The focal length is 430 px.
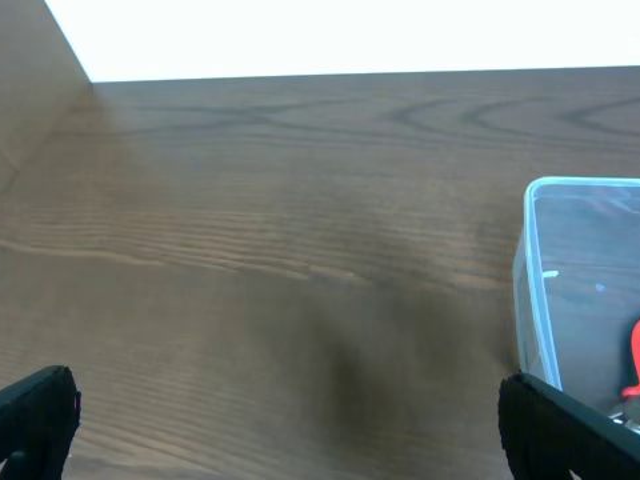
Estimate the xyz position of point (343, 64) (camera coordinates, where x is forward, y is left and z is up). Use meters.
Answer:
(0.616, -0.032, 0.248)

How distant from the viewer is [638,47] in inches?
21.25

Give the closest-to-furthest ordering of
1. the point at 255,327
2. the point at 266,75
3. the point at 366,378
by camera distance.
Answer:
1. the point at 366,378
2. the point at 255,327
3. the point at 266,75

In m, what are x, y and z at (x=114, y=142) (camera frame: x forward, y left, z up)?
(0.601, 0.296, 0.141)

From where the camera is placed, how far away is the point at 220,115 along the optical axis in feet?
2.000

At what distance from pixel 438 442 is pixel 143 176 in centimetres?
45.1

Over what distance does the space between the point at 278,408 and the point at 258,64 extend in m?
0.499

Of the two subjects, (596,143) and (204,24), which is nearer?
(596,143)

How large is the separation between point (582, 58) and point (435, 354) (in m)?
0.441

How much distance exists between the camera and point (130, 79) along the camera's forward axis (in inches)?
27.73

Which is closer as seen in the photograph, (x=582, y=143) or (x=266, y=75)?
(x=582, y=143)

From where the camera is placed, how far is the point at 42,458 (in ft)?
0.264

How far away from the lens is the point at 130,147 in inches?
23.20

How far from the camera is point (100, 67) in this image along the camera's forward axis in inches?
27.36

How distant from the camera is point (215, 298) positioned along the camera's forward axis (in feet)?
1.379

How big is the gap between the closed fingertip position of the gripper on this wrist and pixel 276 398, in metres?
0.279

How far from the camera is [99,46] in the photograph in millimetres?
662

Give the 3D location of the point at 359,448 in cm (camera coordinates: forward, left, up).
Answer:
(32.5, -2.9, -15.6)

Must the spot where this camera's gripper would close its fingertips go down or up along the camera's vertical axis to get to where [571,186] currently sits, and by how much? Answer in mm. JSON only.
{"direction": "up", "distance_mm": 73}

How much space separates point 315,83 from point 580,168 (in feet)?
1.157

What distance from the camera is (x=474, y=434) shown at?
1.063ft

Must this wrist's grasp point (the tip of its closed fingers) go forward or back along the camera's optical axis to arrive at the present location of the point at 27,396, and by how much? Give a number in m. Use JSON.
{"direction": "back", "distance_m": 0.019}

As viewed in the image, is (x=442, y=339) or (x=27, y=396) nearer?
(x=27, y=396)

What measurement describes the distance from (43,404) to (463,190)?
44.7 cm

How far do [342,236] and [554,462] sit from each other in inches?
14.66

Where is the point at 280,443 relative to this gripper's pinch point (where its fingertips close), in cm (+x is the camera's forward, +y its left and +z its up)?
(23.8, 2.3, -12.4)

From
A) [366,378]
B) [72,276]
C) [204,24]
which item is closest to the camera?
[366,378]
